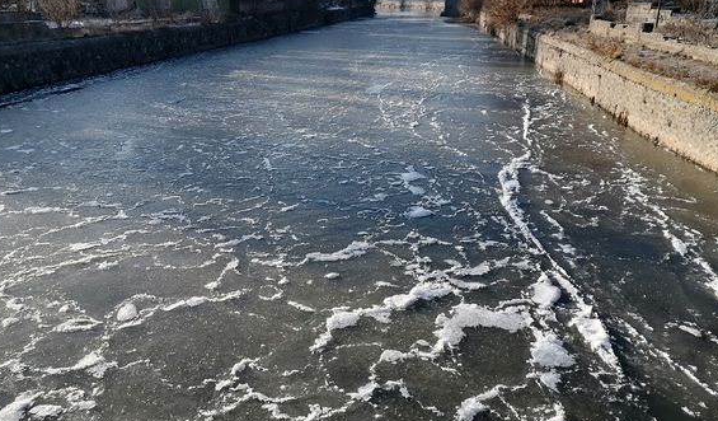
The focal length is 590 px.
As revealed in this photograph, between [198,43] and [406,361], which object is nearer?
[406,361]

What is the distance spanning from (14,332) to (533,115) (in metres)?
13.4

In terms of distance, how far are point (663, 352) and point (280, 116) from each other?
11386 mm

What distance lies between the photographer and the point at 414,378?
5.11 metres

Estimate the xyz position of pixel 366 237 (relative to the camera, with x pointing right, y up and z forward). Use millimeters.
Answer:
(101, -360, 7920)

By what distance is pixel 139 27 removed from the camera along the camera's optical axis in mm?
26746

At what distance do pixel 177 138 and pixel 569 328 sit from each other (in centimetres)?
977

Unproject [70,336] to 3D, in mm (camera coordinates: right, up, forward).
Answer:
(-2770, -1208, 5586)

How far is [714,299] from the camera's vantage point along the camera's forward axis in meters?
6.47

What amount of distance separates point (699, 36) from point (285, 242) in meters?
14.0

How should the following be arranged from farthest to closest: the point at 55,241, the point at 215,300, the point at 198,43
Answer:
1. the point at 198,43
2. the point at 55,241
3. the point at 215,300

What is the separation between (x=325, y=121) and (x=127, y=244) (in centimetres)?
784

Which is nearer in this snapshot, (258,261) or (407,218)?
(258,261)

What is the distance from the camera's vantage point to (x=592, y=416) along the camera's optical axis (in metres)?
4.69

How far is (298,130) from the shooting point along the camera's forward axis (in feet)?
44.9

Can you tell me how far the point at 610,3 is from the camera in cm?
3168

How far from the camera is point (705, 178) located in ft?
33.8

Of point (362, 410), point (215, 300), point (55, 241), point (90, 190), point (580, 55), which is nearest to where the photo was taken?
point (362, 410)

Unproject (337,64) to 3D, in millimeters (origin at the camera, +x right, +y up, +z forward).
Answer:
(-937, 6313, 25274)

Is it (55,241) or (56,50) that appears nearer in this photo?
(55,241)

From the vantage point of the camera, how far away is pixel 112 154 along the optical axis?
1154cm

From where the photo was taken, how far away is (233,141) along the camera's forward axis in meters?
12.7

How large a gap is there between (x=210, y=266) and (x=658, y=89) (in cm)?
1029
